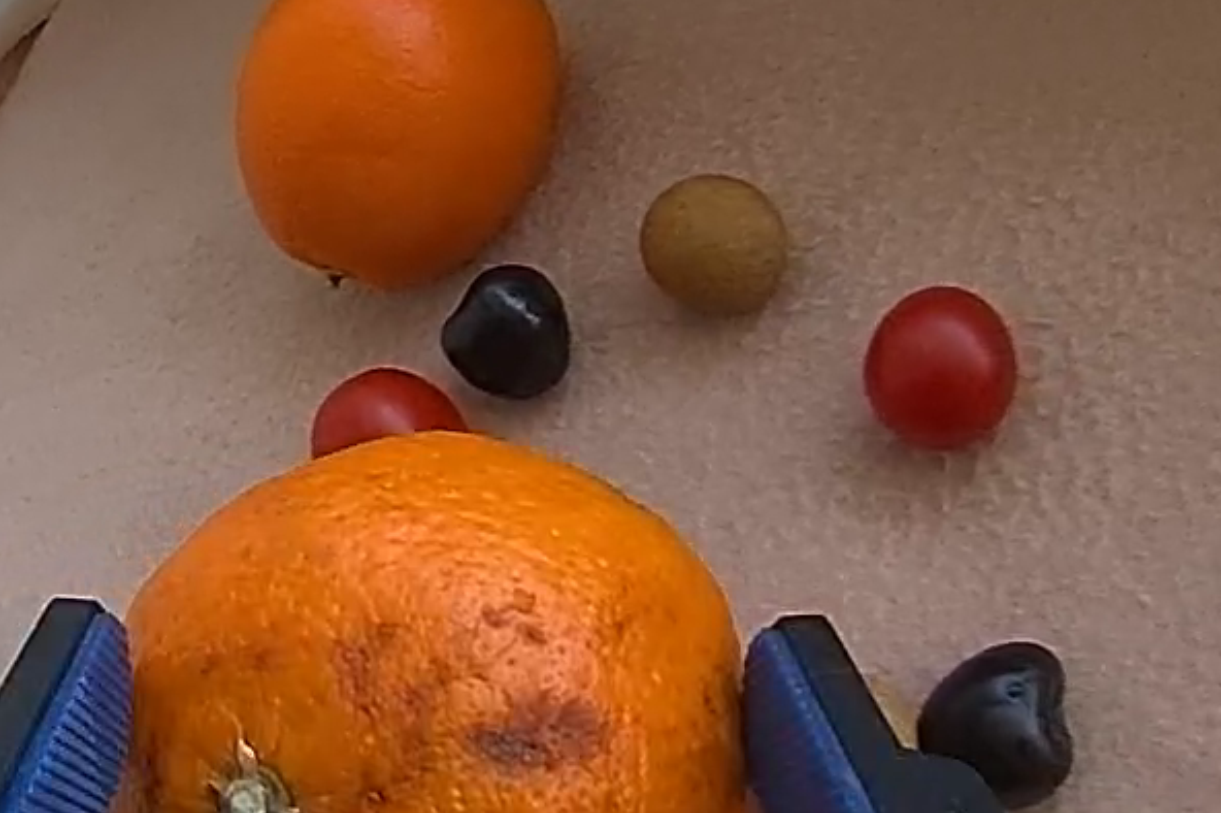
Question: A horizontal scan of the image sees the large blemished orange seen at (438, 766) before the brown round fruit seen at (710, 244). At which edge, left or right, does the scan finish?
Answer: right

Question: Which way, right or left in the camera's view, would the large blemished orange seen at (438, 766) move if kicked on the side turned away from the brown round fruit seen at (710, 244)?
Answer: right

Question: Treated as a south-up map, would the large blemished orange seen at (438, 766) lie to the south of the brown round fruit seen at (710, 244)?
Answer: no

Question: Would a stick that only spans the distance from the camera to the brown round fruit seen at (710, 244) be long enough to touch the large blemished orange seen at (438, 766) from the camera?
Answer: yes

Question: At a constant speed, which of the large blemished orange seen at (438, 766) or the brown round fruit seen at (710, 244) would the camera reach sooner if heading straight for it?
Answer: the large blemished orange

